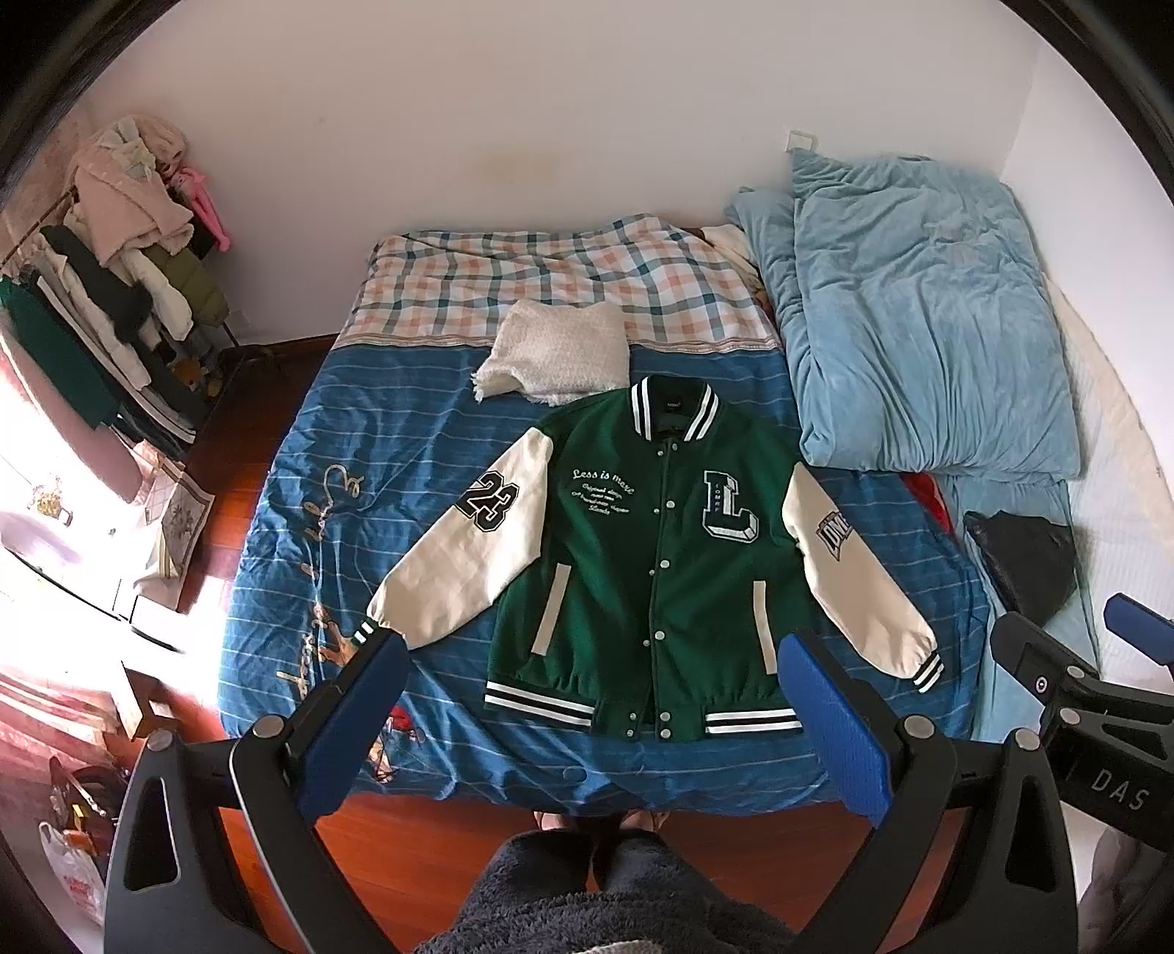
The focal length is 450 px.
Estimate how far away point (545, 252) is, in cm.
121.6
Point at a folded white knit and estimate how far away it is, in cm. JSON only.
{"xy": [557, 360], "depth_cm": 92.9}
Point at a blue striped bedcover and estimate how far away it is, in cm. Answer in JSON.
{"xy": [382, 470], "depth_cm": 85.7}
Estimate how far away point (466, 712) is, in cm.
61.9
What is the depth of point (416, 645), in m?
0.68
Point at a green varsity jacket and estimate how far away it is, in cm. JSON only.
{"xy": [652, 557], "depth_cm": 77.4}
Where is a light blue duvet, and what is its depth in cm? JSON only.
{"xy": [916, 330], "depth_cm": 77.1}
